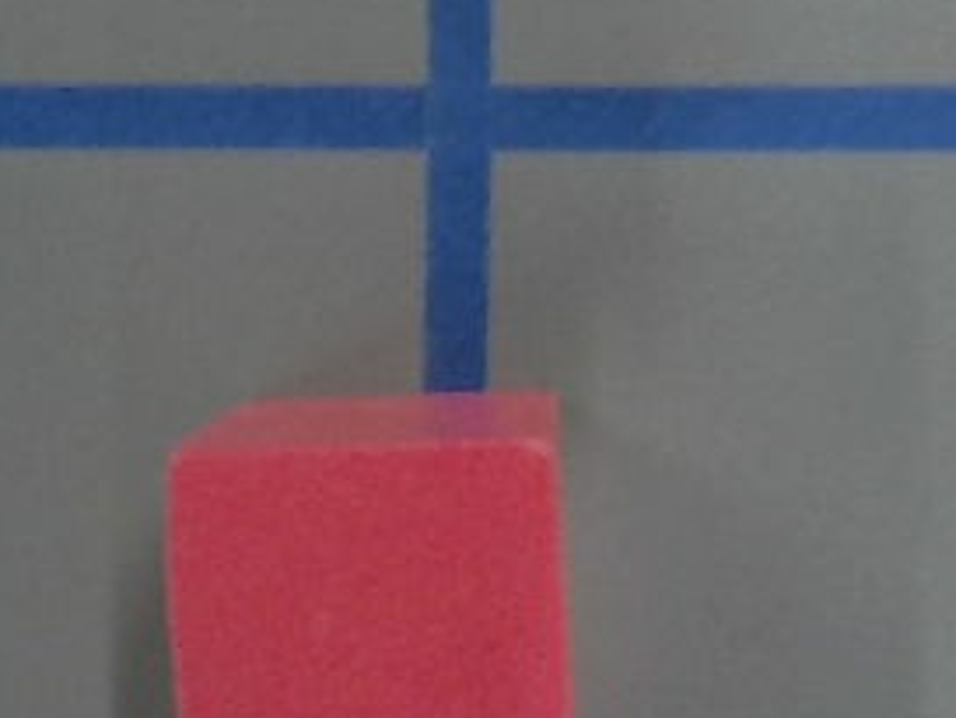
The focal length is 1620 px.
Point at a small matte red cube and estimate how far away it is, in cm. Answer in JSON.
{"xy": [372, 635], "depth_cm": 20.0}
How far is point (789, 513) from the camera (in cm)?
24.7
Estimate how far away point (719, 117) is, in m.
0.249
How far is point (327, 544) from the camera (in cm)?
20.1
